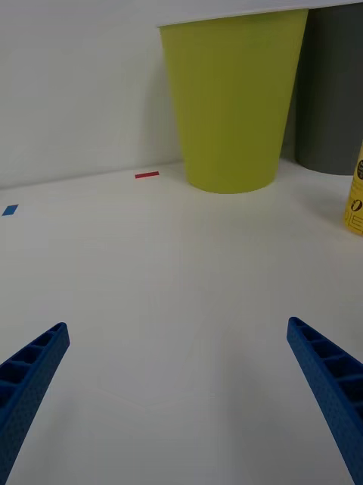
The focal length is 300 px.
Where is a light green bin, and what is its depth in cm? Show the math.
Position in the image: (232, 95)
Endpoints: (233, 17), (255, 189)
Span in pixels = √((255 - 233)² + (189 - 17)²) = 173 px
Physical span ≈ 22.9 cm
Distance from the camera = focal length · physical span / span in pixels = 300 · 22.9 / 173 = 39.7 cm
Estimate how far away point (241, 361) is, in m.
0.230
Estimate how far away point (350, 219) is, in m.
0.355
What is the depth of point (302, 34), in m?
0.379
